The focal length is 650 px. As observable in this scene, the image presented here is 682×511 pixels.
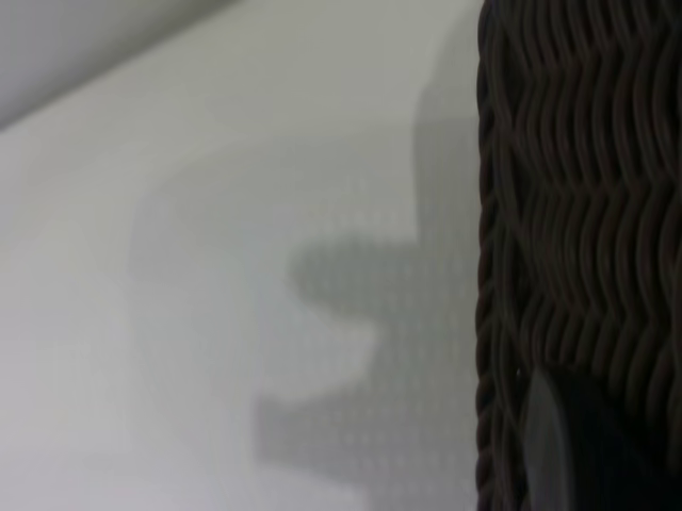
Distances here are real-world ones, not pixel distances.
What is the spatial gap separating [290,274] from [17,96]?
192 millimetres

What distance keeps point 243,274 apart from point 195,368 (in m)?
0.049

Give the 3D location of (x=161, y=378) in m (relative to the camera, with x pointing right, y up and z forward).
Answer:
(-0.086, -0.053, 0.303)

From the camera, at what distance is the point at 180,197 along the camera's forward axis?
316 millimetres

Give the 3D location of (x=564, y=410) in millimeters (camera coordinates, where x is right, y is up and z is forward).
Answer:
(35, -24, 107)

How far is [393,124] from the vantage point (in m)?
0.311

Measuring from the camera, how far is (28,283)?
0.316m

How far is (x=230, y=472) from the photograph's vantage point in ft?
0.964

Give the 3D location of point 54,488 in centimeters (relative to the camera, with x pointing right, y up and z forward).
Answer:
(-13.4, -10.3, 30.1)

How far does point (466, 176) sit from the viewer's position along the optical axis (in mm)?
303

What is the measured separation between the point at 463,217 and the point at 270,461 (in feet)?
0.461

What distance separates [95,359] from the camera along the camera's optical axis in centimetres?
30.7

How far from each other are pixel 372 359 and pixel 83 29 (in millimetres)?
230

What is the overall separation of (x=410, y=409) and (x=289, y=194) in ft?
0.376

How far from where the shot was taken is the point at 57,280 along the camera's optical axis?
31.5 centimetres

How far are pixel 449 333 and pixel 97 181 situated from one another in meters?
0.185

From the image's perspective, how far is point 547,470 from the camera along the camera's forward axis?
112 mm

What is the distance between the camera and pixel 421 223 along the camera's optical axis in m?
0.301
